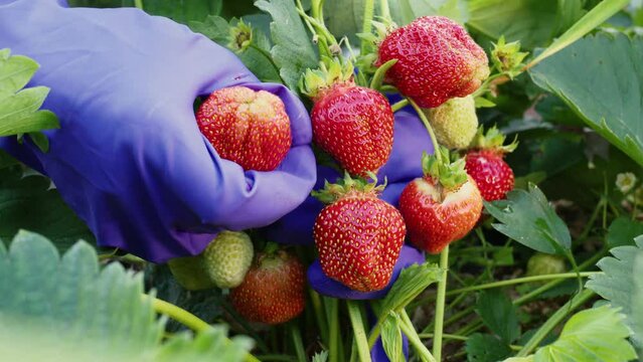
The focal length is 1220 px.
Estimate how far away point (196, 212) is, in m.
0.414
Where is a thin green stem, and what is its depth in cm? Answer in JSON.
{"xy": [521, 280], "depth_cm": 52.3}
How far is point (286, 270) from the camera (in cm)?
49.3
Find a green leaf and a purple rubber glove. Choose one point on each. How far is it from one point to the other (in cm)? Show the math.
Green leaf: pixel (530, 221), depth ≈ 51.4 cm
Purple rubber glove: pixel (393, 173), depth ≈ 47.8 cm
Difference in the image plane ≈ 6.3 cm
Depth difference = 51.4 - 47.8 = 3.6 cm
Total distance = √(difference in the image plane² + depth difference²) = √(6.3² + 3.6²) = 7.3 cm
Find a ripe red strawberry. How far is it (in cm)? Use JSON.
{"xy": [358, 234], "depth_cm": 44.3}
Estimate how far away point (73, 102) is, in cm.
41.8
